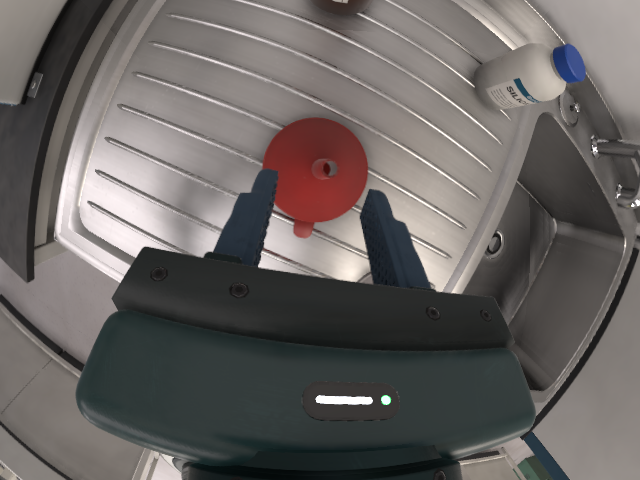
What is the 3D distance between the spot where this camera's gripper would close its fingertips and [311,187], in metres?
0.084

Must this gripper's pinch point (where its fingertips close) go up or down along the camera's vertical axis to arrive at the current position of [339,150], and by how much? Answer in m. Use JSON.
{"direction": "up", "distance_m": 0.056}

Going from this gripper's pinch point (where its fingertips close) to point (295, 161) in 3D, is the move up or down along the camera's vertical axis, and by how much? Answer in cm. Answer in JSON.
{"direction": "up", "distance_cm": 4.4}

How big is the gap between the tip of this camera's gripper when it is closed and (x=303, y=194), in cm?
9.7

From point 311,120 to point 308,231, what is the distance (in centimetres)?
12.2

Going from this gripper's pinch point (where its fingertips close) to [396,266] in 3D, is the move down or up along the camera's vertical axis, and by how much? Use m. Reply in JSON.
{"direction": "down", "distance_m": 0.036}

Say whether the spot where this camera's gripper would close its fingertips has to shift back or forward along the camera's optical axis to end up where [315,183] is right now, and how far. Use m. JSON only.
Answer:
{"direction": "forward", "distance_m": 0.074}

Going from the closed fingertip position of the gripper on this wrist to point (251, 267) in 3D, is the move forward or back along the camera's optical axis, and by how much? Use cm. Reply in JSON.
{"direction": "back", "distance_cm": 8.5}

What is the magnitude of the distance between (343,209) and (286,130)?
104 millimetres

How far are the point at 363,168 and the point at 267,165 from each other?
10.1cm

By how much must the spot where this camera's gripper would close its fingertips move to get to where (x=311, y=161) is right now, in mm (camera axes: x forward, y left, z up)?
(66, 8, 39)

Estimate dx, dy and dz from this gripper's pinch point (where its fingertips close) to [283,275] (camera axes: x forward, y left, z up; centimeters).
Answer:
(-8.4, 1.0, -3.5)

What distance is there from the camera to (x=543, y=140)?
366mm

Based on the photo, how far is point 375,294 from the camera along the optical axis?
0.222 feet

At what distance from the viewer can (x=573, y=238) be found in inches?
23.02

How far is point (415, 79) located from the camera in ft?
0.880

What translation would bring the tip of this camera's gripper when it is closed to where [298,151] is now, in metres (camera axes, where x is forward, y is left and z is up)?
(0.082, 0.020, 0.054)

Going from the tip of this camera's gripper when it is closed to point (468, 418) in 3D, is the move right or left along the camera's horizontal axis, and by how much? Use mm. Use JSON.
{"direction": "right", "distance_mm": 31}

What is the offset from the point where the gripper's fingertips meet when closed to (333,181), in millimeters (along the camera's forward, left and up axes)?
(78, -11, 25)

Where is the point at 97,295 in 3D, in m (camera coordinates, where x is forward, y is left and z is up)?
(1.195, 1.335, -0.333)
